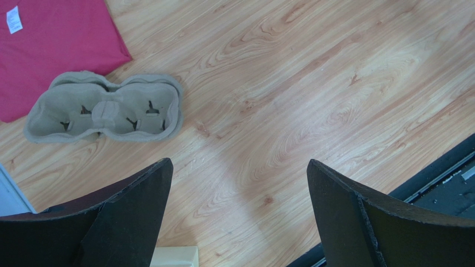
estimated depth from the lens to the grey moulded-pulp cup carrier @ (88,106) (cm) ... 38.6
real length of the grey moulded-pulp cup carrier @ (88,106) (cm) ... 22.0
